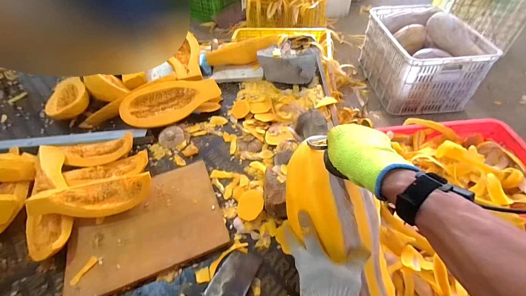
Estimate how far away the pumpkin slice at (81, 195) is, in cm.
67.2
